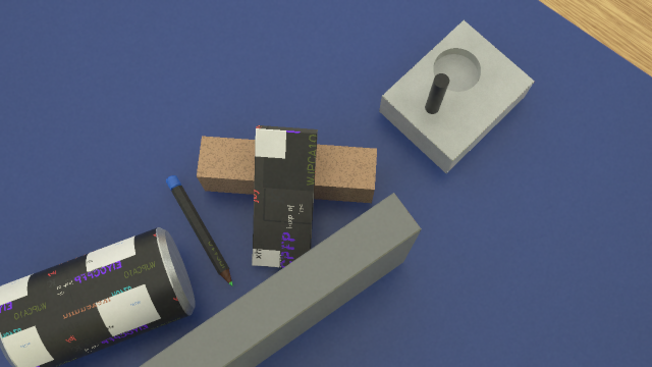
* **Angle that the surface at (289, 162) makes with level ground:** 37°
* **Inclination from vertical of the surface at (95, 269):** 66°
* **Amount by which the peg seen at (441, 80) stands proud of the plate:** 0.049 meters
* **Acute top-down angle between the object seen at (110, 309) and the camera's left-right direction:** 21°
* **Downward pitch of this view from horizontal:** 74°
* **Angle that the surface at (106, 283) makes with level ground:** 1°
